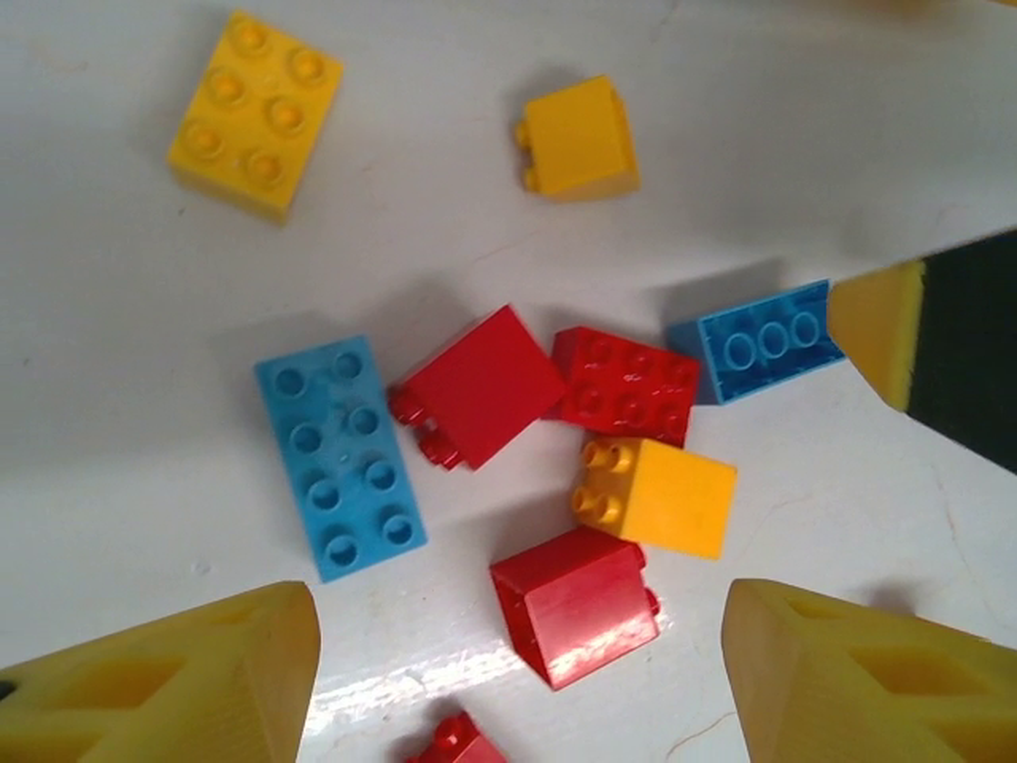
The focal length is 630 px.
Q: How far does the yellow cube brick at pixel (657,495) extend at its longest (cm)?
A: 4.9 cm
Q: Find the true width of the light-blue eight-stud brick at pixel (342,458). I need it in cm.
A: 3.1 cm
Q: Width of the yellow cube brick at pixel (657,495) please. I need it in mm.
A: 31 mm
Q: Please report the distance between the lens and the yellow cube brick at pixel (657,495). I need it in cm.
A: 19.4 cm
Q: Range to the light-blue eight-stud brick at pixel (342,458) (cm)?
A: 17.4 cm
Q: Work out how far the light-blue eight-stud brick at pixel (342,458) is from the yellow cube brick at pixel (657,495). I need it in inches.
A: 3.8 in
